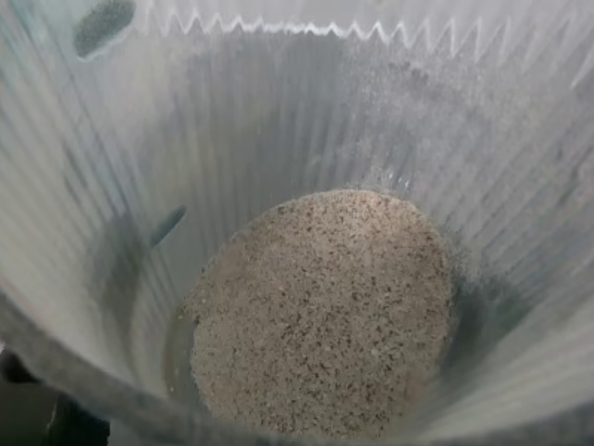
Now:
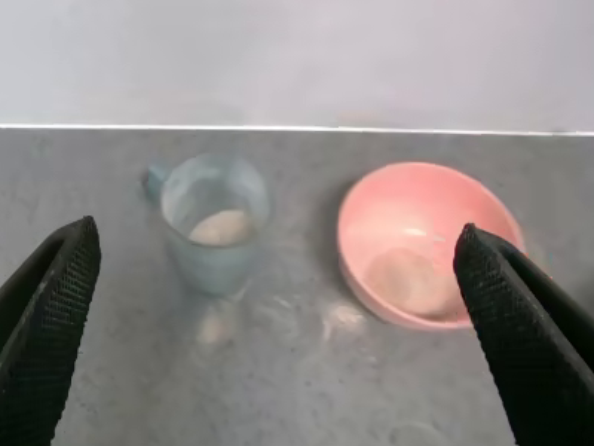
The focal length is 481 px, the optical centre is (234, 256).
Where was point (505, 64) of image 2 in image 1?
out of view
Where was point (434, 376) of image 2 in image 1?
out of view
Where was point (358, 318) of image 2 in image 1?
out of view
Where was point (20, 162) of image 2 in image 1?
out of view
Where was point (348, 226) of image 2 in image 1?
out of view
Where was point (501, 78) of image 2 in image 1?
out of view
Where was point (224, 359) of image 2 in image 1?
out of view
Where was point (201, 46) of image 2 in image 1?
out of view
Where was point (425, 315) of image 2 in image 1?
out of view
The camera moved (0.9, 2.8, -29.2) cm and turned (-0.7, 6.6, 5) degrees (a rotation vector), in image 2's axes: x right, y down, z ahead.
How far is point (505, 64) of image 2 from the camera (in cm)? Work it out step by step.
Same point in image 1: out of view, so can't triangulate
Depth ≈ 44.6 cm
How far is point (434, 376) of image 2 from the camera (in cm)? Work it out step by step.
Same point in image 1: out of view, so can't triangulate
Depth ≈ 39.9 cm
